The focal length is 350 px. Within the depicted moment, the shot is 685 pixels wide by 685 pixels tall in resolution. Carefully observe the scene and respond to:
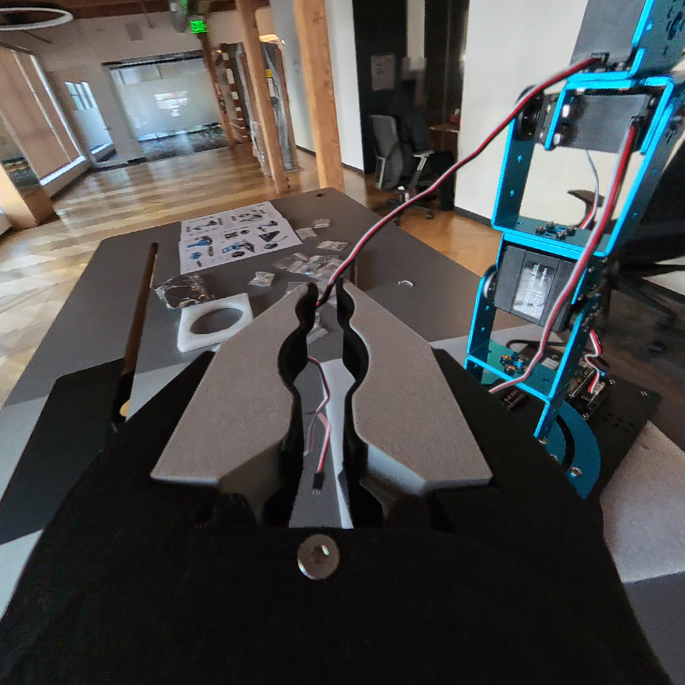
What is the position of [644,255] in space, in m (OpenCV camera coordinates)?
(1.516, -0.452, 1.780)

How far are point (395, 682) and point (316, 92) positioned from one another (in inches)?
125.65

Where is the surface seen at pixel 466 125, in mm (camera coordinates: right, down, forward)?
(1146, -2040, 3116)

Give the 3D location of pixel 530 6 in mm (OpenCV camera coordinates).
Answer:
(1274, -2292, 2222)

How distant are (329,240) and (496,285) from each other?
64.7cm

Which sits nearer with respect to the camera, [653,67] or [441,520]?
[441,520]

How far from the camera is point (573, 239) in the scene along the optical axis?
165 mm

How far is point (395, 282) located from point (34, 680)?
612mm

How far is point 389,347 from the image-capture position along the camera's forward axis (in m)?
0.097

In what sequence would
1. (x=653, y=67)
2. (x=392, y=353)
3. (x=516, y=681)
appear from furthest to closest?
(x=653, y=67) > (x=392, y=353) > (x=516, y=681)

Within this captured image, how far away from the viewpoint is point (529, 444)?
7.3 centimetres

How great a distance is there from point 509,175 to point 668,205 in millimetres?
2027

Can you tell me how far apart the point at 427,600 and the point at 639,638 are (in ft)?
0.092

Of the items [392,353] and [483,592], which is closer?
[483,592]

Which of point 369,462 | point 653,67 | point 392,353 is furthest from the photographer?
point 653,67

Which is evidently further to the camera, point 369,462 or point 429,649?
point 369,462

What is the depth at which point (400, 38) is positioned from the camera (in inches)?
177.42

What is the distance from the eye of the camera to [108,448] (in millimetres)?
70

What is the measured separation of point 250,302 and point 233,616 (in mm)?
607

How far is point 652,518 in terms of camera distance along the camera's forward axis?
29.3cm

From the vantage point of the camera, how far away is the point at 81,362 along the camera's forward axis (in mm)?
534

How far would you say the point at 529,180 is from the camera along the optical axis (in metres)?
2.748

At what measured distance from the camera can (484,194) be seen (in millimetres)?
3238
